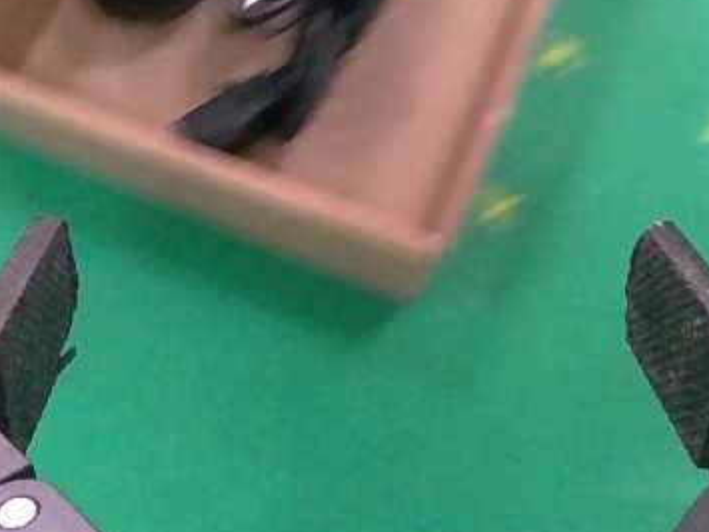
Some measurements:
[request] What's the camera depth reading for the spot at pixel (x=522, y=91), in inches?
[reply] The spot at pixel (x=522, y=91) sits 13.0 inches from the camera.
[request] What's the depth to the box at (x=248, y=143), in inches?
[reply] The depth at the box at (x=248, y=143) is 12.1 inches.
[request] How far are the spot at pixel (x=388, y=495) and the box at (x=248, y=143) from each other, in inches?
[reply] The estimated distance from the box at (x=248, y=143) to the spot at pixel (x=388, y=495) is 5.1 inches.
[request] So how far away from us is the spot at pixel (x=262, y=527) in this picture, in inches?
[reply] From the lens, the spot at pixel (x=262, y=527) is about 11.2 inches away.
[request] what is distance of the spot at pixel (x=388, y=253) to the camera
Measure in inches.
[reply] Judging by eye, the spot at pixel (x=388, y=253) is 10.3 inches from the camera.
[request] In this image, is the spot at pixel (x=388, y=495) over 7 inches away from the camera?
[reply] yes
